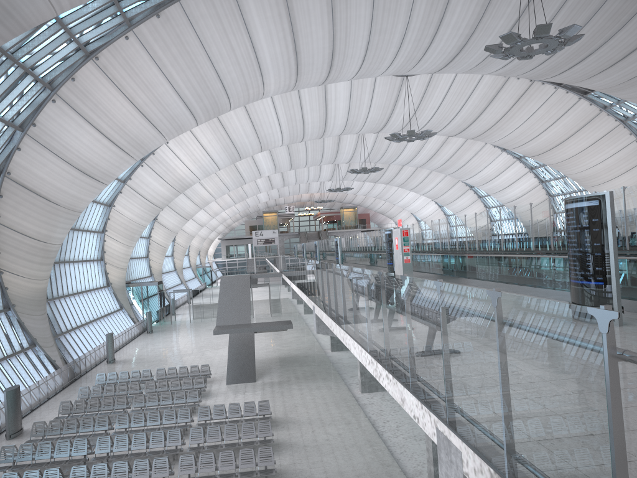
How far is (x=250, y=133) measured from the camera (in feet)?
150

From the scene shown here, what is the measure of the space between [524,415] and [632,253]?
9.47 m

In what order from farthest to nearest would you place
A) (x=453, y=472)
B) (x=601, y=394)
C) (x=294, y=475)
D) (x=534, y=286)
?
(x=294, y=475), (x=534, y=286), (x=453, y=472), (x=601, y=394)

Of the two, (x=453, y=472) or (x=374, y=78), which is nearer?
(x=453, y=472)

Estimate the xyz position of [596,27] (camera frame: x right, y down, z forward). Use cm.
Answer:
(1485, -1127, 2944)

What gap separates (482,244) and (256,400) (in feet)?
38.2

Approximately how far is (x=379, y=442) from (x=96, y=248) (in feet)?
109

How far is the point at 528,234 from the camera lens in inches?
608

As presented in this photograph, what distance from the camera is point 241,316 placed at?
27.2 metres

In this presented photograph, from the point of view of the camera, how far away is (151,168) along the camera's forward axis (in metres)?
43.7

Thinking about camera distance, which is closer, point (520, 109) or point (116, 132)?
point (116, 132)

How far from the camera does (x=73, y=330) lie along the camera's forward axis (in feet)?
114

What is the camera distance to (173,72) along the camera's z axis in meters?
26.3

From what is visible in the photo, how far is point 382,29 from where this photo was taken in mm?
28275

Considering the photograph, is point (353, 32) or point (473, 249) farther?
point (353, 32)

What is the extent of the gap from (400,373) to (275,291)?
48.0m

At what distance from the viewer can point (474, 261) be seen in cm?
1551

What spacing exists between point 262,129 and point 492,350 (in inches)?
1733

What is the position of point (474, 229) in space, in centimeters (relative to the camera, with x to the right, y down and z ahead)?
(544, -34, 1924)

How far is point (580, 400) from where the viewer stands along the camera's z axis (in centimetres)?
230

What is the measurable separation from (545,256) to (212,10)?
19055 mm

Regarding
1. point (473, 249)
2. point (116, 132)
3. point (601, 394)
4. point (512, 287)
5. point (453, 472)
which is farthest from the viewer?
point (116, 132)

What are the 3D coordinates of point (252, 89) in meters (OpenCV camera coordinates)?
(-3.67, -8.30, 30.59)
